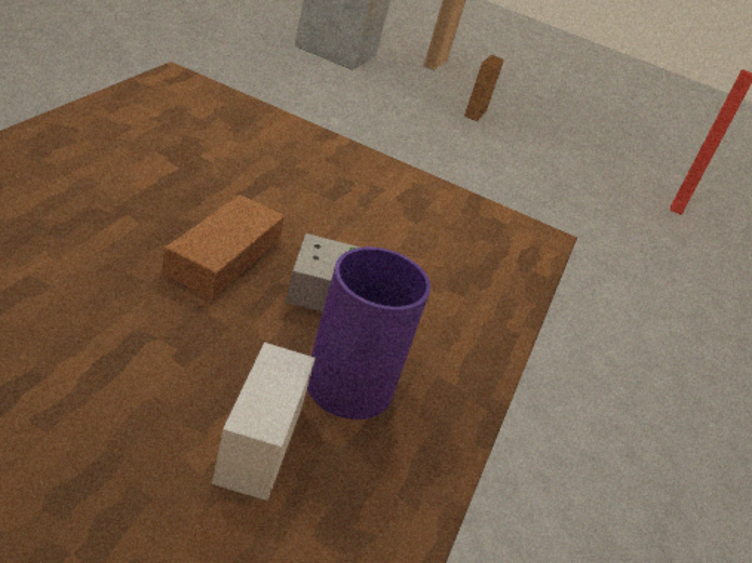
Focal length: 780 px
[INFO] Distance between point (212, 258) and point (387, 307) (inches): 8
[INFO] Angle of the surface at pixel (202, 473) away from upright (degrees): 90
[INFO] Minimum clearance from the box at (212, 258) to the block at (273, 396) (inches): 4
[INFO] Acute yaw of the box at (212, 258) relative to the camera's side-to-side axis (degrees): 66
